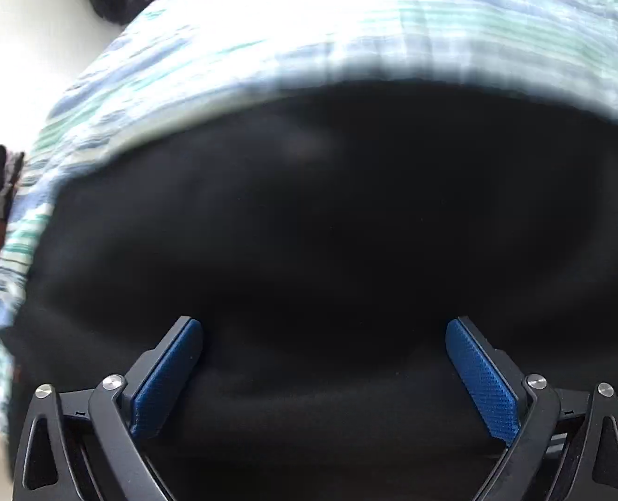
Which one is deeper in the image, the spot at pixel (160, 78) or the spot at pixel (363, 358)?
The spot at pixel (160, 78)

From the camera's point of view, is the spot at pixel (519, 147) more than 17 cm away?
No

Quick one: depth of the spot at pixel (509, 181)?
10.5 cm

